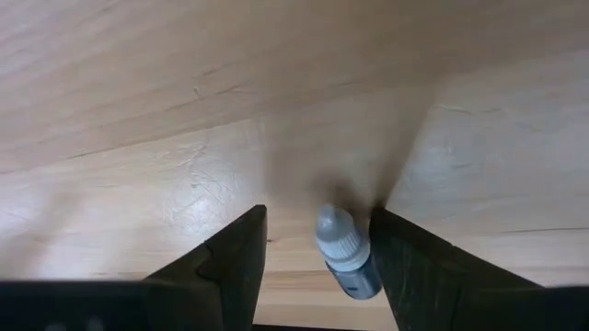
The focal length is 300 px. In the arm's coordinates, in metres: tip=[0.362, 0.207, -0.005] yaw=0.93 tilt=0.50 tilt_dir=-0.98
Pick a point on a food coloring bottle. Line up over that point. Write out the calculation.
Food coloring bottle: pixel (345, 256)
Going straight down, the gripper lands at: (323, 216)
Offset right in the image ~ 0.010 m
Offset up in the image ~ -0.005 m
Image right, in the arm's axes = (cos(yaw), sin(yaw)) = (cos(0.93), sin(0.93)) = (0.598, 0.802)
Image up, in the arm's axes = (-sin(yaw), cos(yaw)) = (-0.802, 0.598)
Move = offset right * image right + offset up * image up = 0.010 * (0.598, 0.802) + (-0.005) * (-0.802, 0.598) = (0.010, 0.005) m
New position = tip + move = (0.362, 0.207) + (0.010, 0.005) = (0.372, 0.212) m
Distance to move = sqrt(0.010**2 + 0.005**2) = 0.011 m
Already lined up (within 0.02 m)? 0.011 < 0.02, so yes
